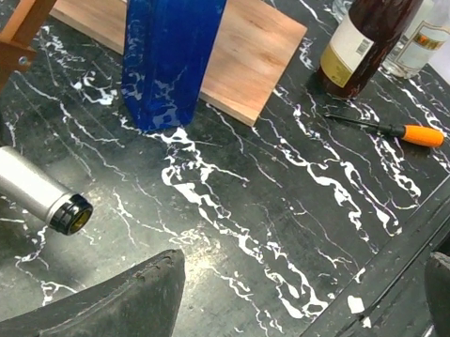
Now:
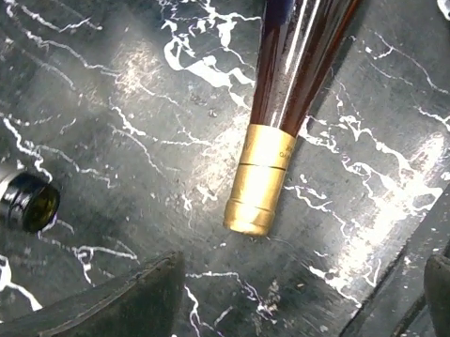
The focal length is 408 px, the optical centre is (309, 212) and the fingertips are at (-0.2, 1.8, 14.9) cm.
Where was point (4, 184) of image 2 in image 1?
[66, 197]
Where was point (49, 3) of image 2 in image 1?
[94, 123]
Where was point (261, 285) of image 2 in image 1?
out of view
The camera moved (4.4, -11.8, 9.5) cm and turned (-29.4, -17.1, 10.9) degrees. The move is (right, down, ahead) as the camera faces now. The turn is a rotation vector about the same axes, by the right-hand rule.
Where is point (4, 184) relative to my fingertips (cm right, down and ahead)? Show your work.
In image 1: (66, 197)
Lens distortion: small
Without the rotation = (66, 197) rotated by (29.4, 17.1, -10.9) degrees = (173, 19)
Disparity in x = 173 − 4 = 169 px
Pixels from centre = 173 − 309 = -136 px
Depth = (focal length × move right − pixels from centre × move ahead) / disparity = (408 × 4.4 − (-136) × 9.5) / 169 = (1795.2 − (-1292)) / 169 = 3087.2 / 169 = 18.3 cm
Right of the camera ≈ -13.9 cm
Down from the camera ≈ -1.3 cm
Offset = (right, down, depth) − fingertips = (-13.9, -1.3, 18.3) − (-0.2, 1.8, 14.9) = (-13.7, -3.1, 3.4) cm
Between the fingers? no
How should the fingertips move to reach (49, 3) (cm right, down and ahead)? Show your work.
In image 1: (94, 123)
Lens distortion: small
Without the rotation = (94, 123) rotated by (29.4, 17.1, -10.9) degrees = (165, -77)
Disparity in x = 165 − 49 = 116 px
Pixels from centre = 165 − 309 = -144 px
Depth = (focal length × move right − pixels from centre × move ahead) / disparity = (408 × 4.4 − (-144) × 9.5) / 116 = (1795.2 − (-1368)) / 116 = 3163.2 / 116 = 27.3 cm
Right of the camera ≈ -17.7 cm
Down from the camera ≈ -14.2 cm
Offset = (right, down, depth) − fingertips = (-17.7, -14.2, 27.3) − (-0.2, 1.8, 14.9) = (-17.5, -16.0, 12.4) cm
Between the fingers? no
